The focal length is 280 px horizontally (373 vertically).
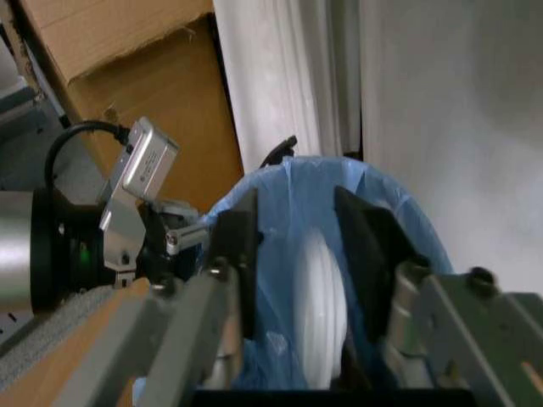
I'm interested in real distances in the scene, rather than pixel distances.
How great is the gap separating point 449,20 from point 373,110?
152 mm

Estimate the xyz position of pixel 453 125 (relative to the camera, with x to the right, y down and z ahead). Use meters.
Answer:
(0.211, -0.070, 0.313)

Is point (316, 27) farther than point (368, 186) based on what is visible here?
Yes

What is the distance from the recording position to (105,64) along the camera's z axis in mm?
527

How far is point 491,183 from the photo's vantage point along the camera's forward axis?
0.316 m

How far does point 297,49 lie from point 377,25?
0.213 metres

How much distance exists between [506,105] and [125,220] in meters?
0.361

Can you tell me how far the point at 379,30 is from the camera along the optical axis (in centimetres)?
36.7

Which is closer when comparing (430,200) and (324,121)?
(430,200)

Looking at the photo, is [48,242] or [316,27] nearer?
[48,242]

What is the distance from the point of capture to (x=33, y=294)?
17.7 cm

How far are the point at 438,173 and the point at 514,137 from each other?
0.264 feet

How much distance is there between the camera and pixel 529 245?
336 mm

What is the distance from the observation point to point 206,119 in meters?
0.752

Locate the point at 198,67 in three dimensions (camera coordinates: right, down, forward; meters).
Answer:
(-0.178, -0.267, 0.698)

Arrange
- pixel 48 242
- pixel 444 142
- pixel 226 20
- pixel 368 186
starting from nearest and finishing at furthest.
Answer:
1. pixel 48 242
2. pixel 368 186
3. pixel 444 142
4. pixel 226 20

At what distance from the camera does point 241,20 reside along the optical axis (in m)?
0.547

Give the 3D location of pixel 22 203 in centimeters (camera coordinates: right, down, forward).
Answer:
(-16.0, -0.2, 17.8)

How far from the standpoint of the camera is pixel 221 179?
0.838 metres

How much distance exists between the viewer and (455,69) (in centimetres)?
28.9

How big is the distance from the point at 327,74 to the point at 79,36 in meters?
0.507

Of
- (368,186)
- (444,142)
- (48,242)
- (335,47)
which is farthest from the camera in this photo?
(335,47)

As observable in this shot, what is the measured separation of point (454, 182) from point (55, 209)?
406mm
